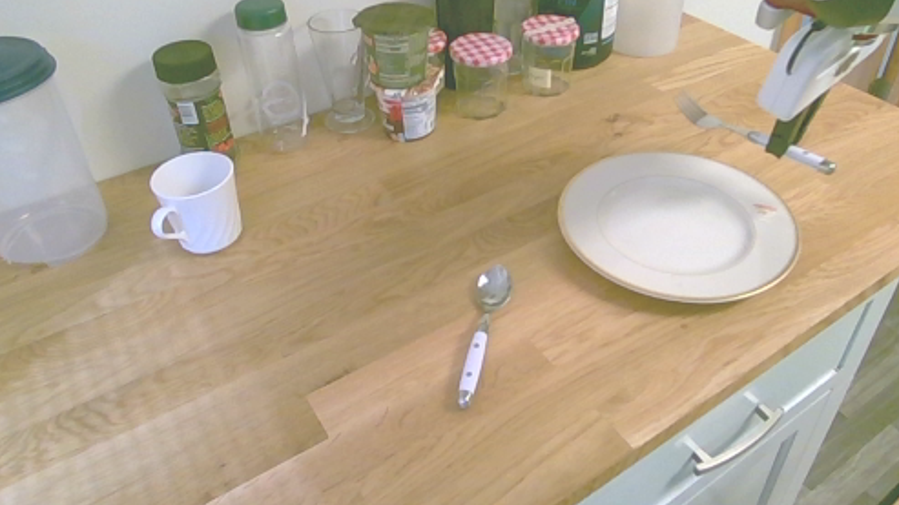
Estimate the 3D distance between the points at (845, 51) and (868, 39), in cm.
2.5
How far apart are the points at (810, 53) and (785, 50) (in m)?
0.022
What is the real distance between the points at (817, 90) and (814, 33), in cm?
7.6
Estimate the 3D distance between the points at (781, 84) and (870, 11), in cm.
14.7
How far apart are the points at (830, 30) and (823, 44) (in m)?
0.029
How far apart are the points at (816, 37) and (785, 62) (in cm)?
3.4
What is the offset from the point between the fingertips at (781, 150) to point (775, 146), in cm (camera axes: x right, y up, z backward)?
-1.1, 0.3, 1.2
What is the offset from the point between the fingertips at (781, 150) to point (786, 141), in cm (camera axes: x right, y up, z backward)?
-0.6, 0.8, 2.8
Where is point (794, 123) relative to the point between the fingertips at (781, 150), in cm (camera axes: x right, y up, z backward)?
-0.8, 2.5, 4.9
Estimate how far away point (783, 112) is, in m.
0.653
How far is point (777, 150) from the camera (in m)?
0.776
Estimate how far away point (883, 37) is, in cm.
73.4
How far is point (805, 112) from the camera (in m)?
0.720
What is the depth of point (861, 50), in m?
0.704
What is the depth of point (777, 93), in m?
0.649
